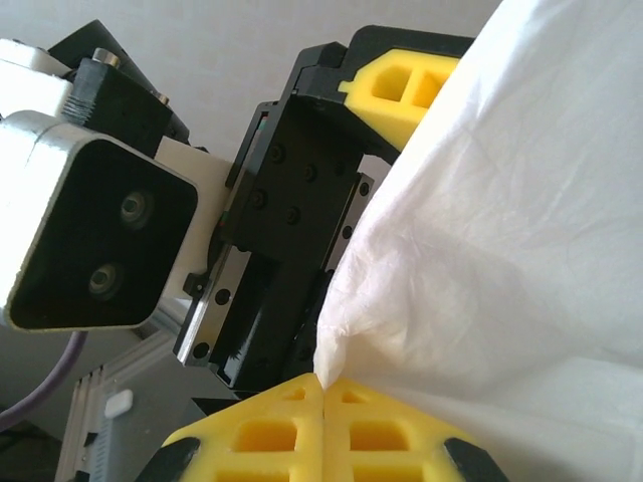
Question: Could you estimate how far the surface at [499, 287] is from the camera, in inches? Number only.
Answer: 4

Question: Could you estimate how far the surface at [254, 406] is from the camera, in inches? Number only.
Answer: 3

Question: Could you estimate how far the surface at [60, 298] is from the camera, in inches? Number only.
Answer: 3

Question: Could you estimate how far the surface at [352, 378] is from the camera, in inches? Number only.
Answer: 4

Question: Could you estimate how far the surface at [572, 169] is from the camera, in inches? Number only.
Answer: 4

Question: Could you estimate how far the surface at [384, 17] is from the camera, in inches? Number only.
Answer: 25

